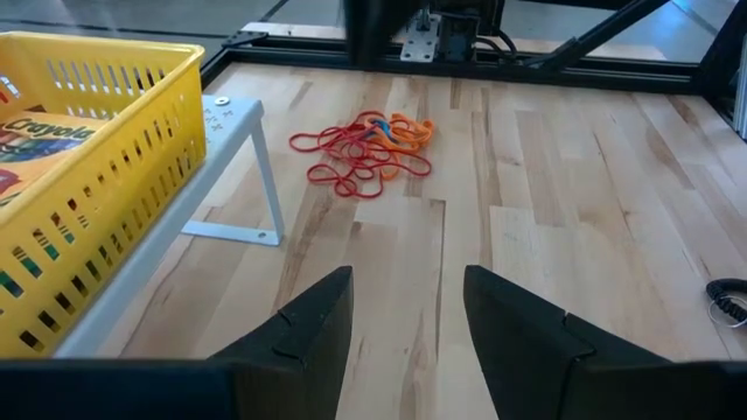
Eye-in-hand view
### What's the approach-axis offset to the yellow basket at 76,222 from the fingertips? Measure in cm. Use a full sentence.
The axial distance from the jaws to the yellow basket at 76,222 is 2.1 cm.

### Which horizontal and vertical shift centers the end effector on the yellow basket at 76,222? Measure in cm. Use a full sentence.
The sideways and vertical offset from the gripper's axis to the yellow basket at 76,222 is 11.2 cm to the left and 0.9 cm up.

